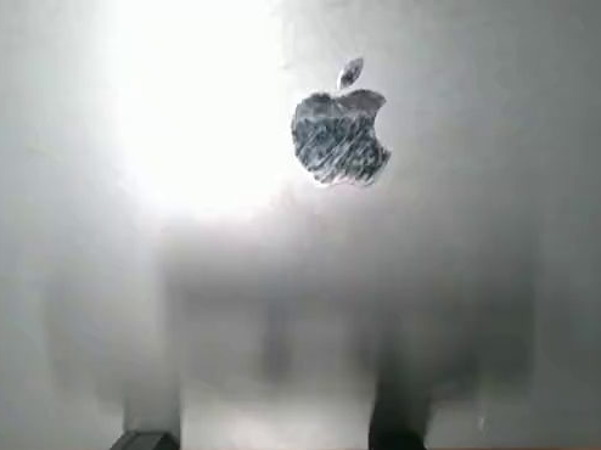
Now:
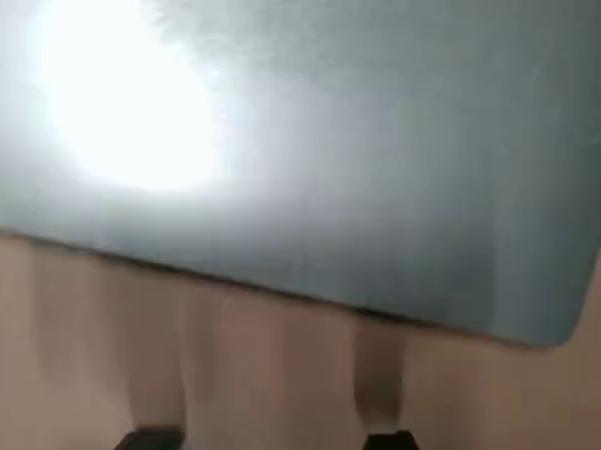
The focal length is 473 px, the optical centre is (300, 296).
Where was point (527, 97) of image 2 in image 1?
out of view
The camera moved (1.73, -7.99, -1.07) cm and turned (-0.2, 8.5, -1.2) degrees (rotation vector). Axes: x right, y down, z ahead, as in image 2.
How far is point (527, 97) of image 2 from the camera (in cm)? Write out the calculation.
Same point in image 1: out of view, so can't triangulate
Depth by eye ≈ 16.1 cm
